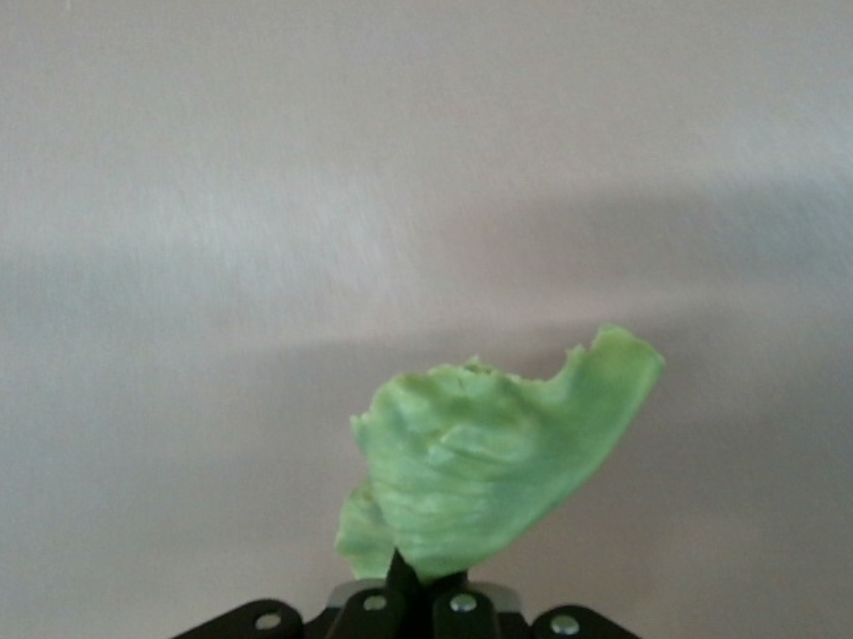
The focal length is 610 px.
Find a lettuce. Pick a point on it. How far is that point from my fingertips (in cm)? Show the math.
Where the fingertips would meet: at (434, 575), depth ≈ 16.4 cm
Lettuce: at (490, 456), depth ≈ 12.9 cm
Forward = object depth - fingertip depth = 12.9 - 16.4 = -3.5 cm
Right of the fingertips ≈ 1.4 cm
Down from the fingertips ≈ -3.9 cm
Total distance = √(forward² + right² + down²) = √((-3.5)² + 1.4² + (-3.9)²) = 5.4 cm
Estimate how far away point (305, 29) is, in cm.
20.2
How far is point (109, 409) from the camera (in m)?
0.23
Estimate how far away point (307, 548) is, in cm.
23.2
